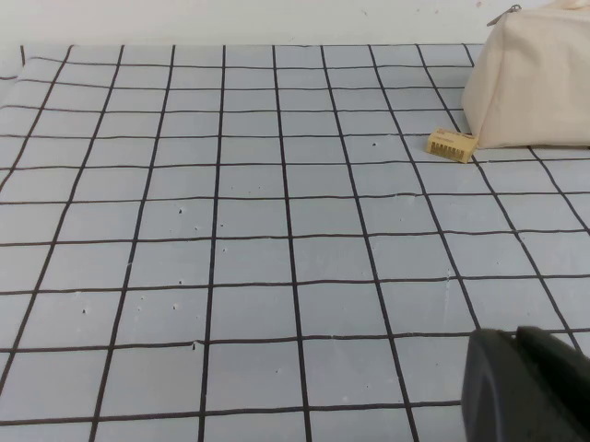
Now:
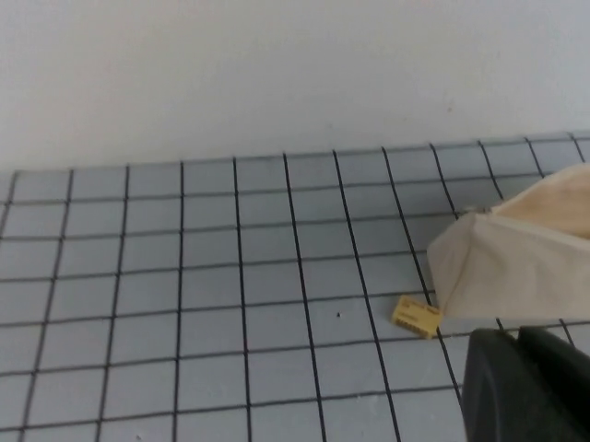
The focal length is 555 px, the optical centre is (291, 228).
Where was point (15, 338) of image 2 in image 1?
[63, 145]
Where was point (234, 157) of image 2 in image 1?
[273, 45]
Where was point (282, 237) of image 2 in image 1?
[318, 96]
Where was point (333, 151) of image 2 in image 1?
[367, 44]
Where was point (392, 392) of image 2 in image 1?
[429, 195]
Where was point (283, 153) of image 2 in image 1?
[319, 44]
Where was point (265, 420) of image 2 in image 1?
[304, 207]
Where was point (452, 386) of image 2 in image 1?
[490, 193]
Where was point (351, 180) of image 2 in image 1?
[385, 62]
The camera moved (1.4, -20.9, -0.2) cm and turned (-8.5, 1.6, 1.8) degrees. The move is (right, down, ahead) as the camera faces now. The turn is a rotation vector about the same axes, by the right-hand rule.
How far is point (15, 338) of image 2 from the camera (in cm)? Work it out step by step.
In image 1: (63, 145)
Lens distortion: small
With the camera's turn undone = (63, 145) rotated by (8.5, -1.6, -1.8) degrees = (33, 65)
Shift in y = 65 - 338 = -273 px
Pixels from centre = 65 - 228 = -163 px
Depth = (focal length · move down - pixels from centre · move ahead) / shift = (555 · (-20.9) - (-163) · (-0.2)) / (-273) = (-11599.5 - 32.6) / (-273) = -11632.1 / (-273) = 42.6 cm
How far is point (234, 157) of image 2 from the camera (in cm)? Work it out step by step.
In image 1: (273, 45)
Lens distortion: small
With the camera's turn undone = (273, 45) rotated by (8.5, -1.6, -1.8) degrees = (248, -51)
Shift in y = -51 - 157 = -208 px
Pixels from centre = -51 - 228 = -279 px
Depth = (focal length · move down - pixels from centre · move ahead) / shift = (555 · (-20.9) - (-279) · (-0.2)) / (-208) = (-11599.5 - 55.8) / (-208) = -11655.3 / (-208) = 56.0 cm
